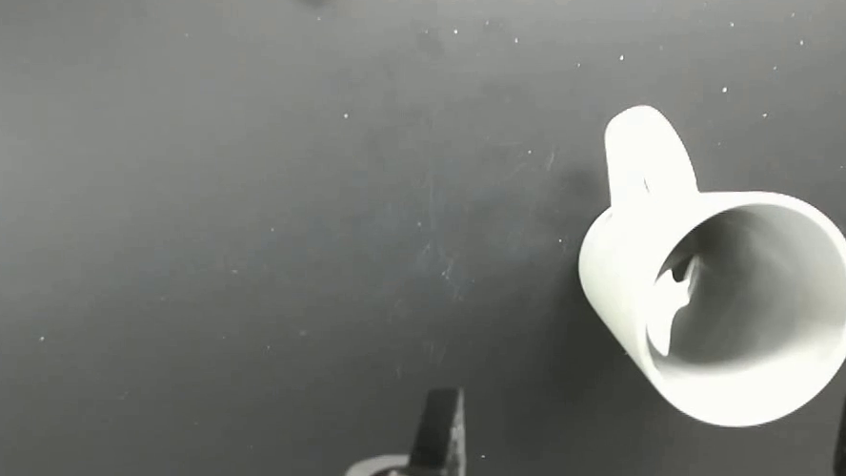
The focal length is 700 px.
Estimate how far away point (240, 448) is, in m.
0.369
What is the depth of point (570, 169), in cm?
35.7
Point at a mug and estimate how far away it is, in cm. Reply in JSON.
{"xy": [716, 270], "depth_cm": 36.5}
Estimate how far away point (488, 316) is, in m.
0.370
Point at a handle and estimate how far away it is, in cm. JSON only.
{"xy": [649, 162], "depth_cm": 26.2}
